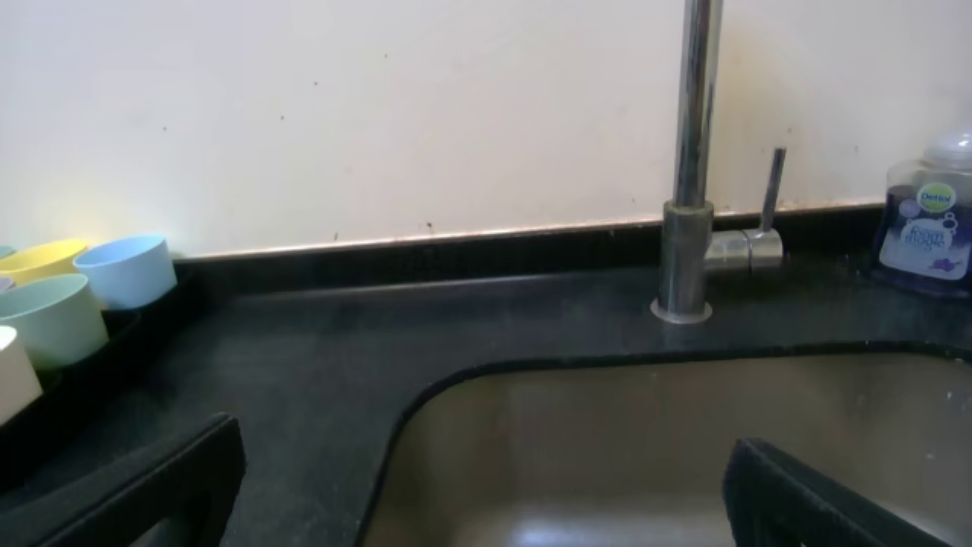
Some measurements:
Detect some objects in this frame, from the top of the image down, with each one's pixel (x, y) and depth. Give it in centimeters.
- soap dispenser bottle: [922, 242], 41.5 cm
- metal faucet: [690, 246], 39.5 cm
- yellow cup: [25, 266], 48.4 cm
- light blue cup: [131, 272], 45.7 cm
- pale green cup: [58, 321], 38.4 cm
- black tray: [73, 395], 37.6 cm
- stainless steel sink: [620, 455], 43.0 cm

